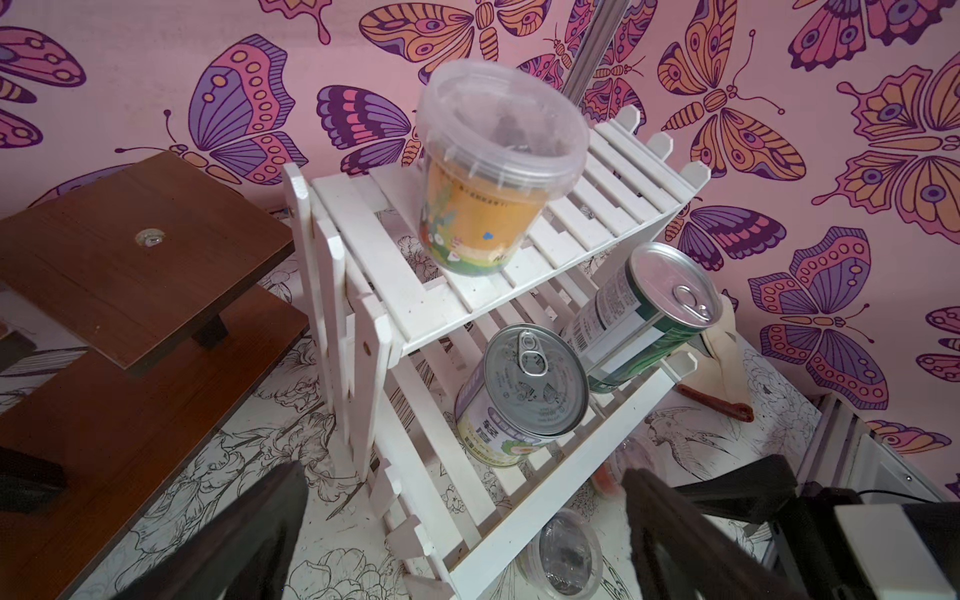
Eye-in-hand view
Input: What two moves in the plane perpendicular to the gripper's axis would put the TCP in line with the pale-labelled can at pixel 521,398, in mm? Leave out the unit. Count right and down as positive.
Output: [35, 63]
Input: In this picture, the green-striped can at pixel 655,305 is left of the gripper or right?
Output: right
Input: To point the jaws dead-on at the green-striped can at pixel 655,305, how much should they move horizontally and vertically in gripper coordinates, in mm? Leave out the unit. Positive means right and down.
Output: [131, 23]
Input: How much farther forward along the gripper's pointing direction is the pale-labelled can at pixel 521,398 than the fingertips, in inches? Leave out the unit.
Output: 3.9
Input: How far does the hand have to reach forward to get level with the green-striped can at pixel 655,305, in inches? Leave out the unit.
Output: 5.6
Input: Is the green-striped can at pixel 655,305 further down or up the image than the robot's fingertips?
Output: up
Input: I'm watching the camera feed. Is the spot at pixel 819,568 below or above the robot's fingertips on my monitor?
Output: below
